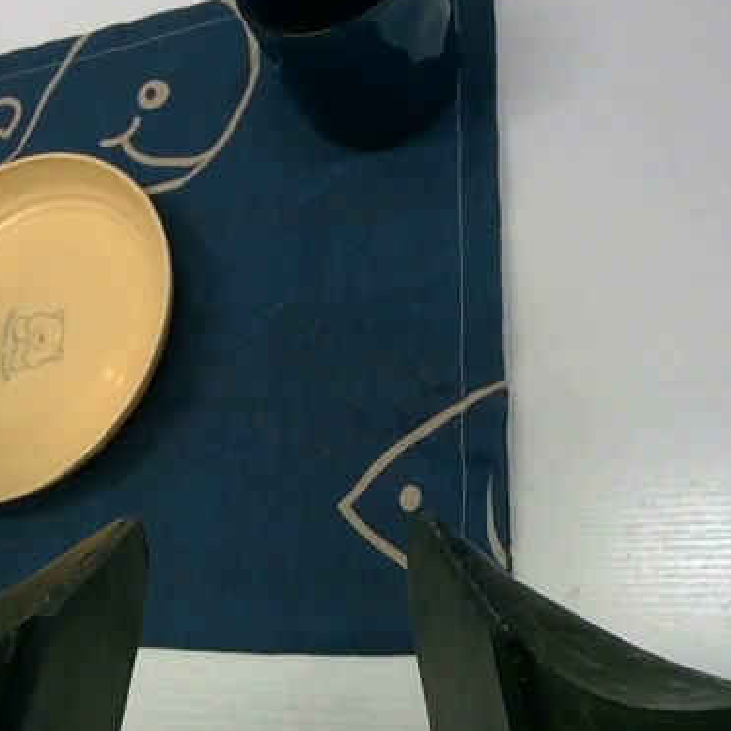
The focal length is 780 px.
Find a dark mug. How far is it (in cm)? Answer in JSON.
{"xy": [358, 32], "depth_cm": 30.9}
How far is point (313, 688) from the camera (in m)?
0.326
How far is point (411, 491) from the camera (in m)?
0.330
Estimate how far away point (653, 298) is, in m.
0.317
